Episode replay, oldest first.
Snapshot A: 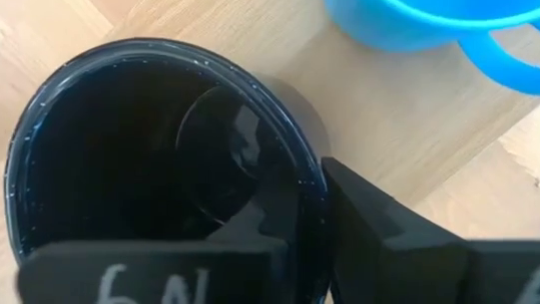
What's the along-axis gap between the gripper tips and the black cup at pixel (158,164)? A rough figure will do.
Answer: Approx. 4 centimetres.
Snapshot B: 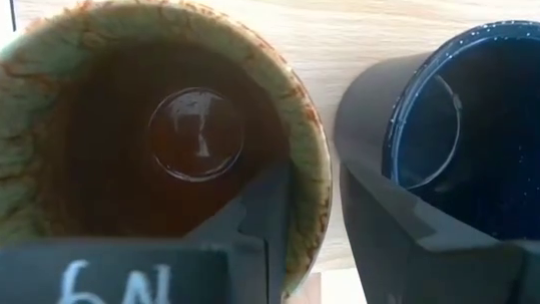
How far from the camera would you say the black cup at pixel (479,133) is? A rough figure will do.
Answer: Approx. 19 centimetres.
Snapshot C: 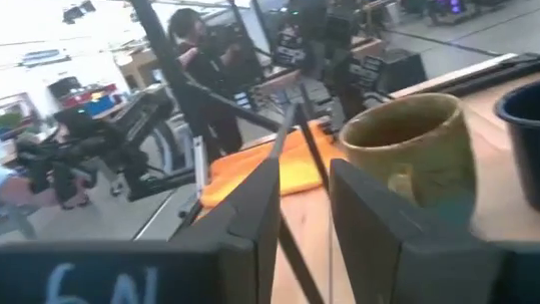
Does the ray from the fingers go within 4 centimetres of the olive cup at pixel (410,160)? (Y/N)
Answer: N.
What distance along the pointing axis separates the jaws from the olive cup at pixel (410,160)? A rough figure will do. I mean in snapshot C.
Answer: Approx. 11 centimetres.
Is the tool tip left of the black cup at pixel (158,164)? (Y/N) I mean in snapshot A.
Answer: N.
